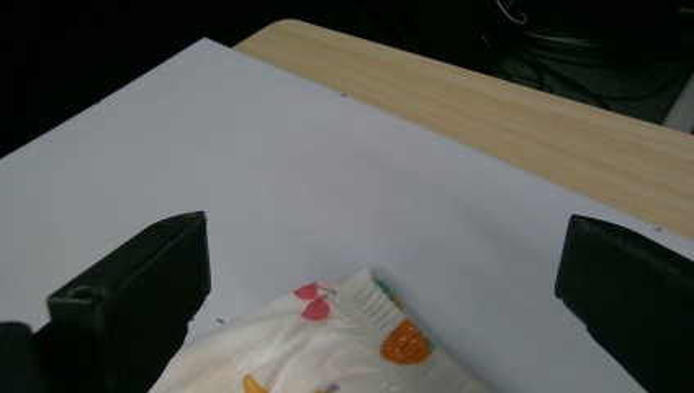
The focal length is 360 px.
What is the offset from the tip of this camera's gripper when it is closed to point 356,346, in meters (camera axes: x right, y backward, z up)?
(-0.005, -0.033, -0.055)

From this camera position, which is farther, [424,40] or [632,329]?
[424,40]

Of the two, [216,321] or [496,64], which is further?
[496,64]

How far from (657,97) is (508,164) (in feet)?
4.130

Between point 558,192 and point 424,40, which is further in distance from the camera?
point 424,40

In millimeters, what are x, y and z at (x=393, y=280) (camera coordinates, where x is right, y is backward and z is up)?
(22, -169, -40)

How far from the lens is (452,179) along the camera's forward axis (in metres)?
0.199

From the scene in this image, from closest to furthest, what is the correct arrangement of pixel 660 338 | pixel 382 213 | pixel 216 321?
pixel 660 338 → pixel 216 321 → pixel 382 213

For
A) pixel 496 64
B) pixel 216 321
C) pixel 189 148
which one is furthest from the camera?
pixel 496 64

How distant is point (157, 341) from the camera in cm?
6.6

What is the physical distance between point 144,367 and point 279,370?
0.096 meters

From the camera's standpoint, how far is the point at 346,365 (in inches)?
5.57

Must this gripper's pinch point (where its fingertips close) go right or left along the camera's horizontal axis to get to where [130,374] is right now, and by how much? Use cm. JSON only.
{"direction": "left", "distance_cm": 4.5}

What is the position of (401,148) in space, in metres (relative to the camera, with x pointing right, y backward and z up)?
(0.034, -0.221, 0.030)

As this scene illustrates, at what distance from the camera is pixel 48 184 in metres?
0.262

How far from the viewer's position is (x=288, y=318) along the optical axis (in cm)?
15.9

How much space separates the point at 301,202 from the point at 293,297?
0.062m

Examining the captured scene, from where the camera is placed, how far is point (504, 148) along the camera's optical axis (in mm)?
236

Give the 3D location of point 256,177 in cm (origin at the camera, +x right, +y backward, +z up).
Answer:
(-5.8, -22.9, 1.2)

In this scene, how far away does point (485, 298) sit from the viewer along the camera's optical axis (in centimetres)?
15.5

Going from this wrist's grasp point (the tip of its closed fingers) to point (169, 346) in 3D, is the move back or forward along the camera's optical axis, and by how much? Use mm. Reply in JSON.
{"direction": "back", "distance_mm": 43}

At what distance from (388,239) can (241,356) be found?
0.087m

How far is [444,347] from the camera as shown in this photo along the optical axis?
14.6cm

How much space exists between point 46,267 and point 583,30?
1618mm

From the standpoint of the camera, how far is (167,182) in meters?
0.241

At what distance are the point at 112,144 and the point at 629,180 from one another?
0.358 m

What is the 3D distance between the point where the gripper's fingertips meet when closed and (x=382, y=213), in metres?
0.082
